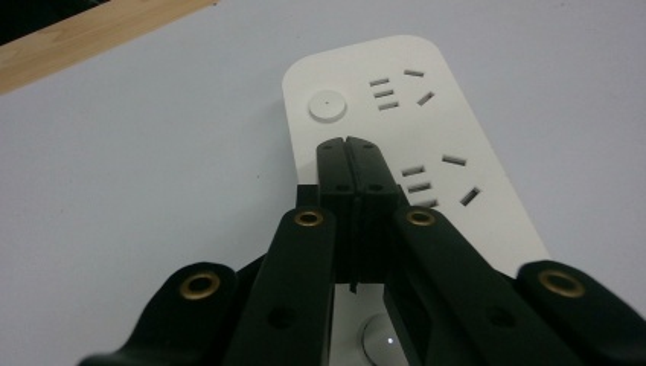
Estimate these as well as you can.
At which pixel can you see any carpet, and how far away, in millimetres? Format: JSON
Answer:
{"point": null, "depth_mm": null}
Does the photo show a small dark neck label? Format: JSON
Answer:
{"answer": false}
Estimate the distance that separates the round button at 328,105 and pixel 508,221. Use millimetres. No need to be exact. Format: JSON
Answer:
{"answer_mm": 73}
